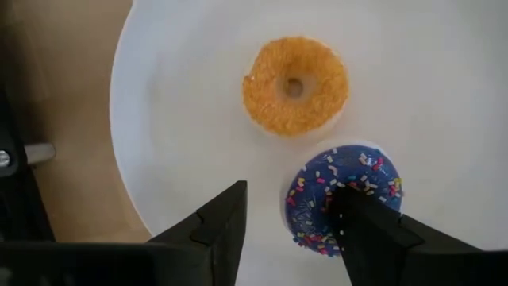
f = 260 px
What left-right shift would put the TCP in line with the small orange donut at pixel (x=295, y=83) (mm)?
Right 7 millimetres
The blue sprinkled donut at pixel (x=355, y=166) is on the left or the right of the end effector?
Right
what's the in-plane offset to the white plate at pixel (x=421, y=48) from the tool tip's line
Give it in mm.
Right 69 millimetres, then up 57 millimetres
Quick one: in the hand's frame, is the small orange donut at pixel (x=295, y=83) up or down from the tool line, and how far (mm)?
Up 43 millimetres
